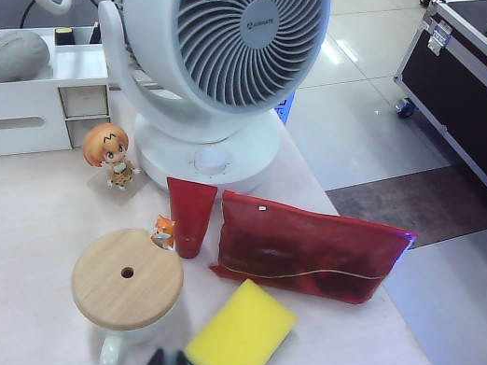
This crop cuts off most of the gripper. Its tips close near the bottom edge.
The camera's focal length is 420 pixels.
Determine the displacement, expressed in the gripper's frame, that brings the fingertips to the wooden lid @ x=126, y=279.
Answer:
Left 0.072 m; down 0.194 m; forward 0.240 m.
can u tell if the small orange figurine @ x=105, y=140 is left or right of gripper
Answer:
Left.
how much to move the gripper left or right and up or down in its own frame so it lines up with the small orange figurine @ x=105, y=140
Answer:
Left 0.118 m; down 0.119 m.
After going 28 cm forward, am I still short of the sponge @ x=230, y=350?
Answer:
No.
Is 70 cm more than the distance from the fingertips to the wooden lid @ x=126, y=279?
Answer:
Yes.
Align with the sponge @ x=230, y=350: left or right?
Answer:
Right.
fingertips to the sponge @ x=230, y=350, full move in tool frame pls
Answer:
Right 0.027 m; down 0.265 m; forward 0.220 m.
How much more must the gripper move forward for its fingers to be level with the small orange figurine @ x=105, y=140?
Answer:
0.396 m.
